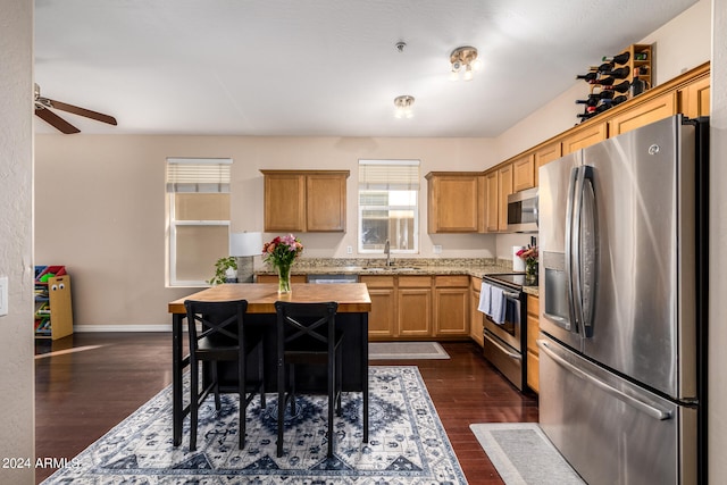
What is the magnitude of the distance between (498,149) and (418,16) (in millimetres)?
3151

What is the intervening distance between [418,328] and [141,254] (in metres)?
4.02

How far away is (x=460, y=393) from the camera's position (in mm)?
2963

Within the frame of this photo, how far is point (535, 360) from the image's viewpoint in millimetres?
2781

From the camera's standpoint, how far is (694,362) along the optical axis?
1.36m

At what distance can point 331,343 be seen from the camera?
2072 mm

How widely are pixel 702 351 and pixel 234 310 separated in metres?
2.26

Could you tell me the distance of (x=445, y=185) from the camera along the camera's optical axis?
466cm

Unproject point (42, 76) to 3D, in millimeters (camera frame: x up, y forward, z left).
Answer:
(1508, 3109, 2917)

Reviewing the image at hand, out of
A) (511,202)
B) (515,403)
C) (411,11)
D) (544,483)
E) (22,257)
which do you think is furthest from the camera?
(511,202)

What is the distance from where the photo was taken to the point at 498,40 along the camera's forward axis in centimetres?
254

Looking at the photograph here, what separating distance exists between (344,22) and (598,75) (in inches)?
84.6

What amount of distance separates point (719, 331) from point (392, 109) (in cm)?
339

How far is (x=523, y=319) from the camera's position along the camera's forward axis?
9.62ft

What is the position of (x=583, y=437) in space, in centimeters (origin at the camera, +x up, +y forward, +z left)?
(-108, 189, -122)

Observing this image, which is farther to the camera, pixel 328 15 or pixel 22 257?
pixel 328 15

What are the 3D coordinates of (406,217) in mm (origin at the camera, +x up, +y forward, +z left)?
(371, 5078, -632)

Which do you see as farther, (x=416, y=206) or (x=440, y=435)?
(x=416, y=206)

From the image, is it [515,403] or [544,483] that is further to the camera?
[515,403]

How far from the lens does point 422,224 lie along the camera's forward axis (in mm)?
5031

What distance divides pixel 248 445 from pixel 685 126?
283cm

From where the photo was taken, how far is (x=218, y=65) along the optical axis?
2.94m

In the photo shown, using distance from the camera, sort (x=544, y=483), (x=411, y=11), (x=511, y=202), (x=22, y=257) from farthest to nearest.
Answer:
(x=511, y=202)
(x=411, y=11)
(x=544, y=483)
(x=22, y=257)
